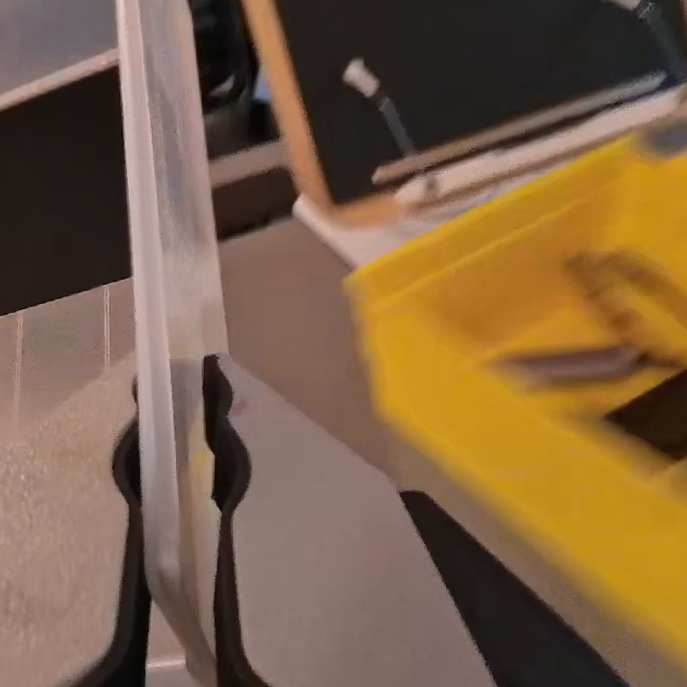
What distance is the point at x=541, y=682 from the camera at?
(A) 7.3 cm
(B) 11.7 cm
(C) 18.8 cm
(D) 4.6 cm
(A)
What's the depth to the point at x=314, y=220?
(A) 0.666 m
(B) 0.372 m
(A)
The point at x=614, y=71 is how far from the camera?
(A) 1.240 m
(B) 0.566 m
(B)
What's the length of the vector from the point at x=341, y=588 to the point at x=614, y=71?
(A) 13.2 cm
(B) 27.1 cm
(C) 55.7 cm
(C)
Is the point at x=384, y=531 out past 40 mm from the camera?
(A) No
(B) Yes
(B)
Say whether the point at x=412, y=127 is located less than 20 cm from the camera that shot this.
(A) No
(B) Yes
(A)
